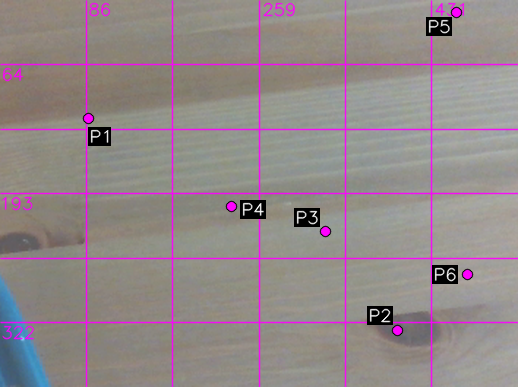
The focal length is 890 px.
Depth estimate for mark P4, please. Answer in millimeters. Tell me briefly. Looks like 367 mm.
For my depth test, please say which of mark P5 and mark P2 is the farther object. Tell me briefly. Mark P5 is the more distant one.
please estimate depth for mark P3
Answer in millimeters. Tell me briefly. The depth is 367 mm.
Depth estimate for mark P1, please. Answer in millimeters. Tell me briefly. Approximately 377 mm.
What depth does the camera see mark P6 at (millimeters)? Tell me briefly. Its depth is about 365 mm.
